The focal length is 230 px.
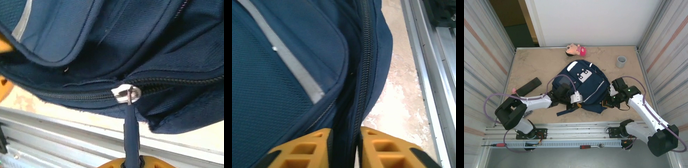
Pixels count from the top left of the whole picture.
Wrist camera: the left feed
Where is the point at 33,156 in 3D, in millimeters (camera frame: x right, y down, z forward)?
(-134, 125, 408)

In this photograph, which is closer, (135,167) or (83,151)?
(135,167)

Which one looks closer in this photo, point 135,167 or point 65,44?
point 135,167

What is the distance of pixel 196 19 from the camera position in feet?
0.369

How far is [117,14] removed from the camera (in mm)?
123

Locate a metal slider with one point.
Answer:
(125,94)

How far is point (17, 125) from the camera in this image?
0.399 meters

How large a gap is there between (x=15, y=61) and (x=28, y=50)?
0.031 meters

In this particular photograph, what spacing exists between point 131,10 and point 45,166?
0.352 meters

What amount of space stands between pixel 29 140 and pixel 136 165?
352 mm

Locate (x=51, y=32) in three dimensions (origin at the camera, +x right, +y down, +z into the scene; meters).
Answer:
(-0.038, -0.033, 0.150)

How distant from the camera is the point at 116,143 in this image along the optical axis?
272 mm

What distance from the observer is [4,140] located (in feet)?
1.480

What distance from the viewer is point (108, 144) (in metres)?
0.281

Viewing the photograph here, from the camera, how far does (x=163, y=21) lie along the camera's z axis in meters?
0.111

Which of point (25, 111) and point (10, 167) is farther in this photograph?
point (10, 167)

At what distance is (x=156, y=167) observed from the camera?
8.1 cm

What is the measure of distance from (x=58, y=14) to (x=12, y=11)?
42 millimetres
